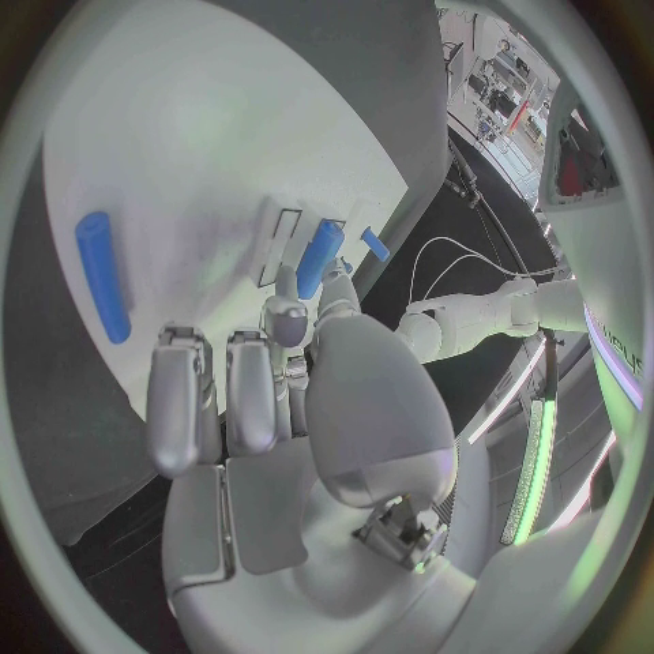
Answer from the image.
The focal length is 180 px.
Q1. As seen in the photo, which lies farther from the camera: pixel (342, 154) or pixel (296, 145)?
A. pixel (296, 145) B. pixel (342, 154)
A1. B

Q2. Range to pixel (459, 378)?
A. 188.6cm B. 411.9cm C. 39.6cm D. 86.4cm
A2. D

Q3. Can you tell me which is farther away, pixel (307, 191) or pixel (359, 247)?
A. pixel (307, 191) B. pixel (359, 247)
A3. B

